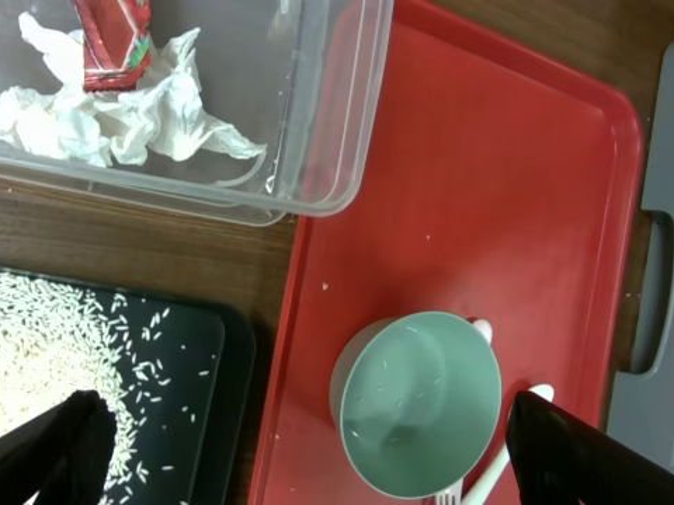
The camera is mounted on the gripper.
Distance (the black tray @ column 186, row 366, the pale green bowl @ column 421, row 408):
17.3 centimeters
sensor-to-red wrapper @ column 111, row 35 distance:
20.7 centimeters
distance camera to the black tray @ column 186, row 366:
27.1 centimeters
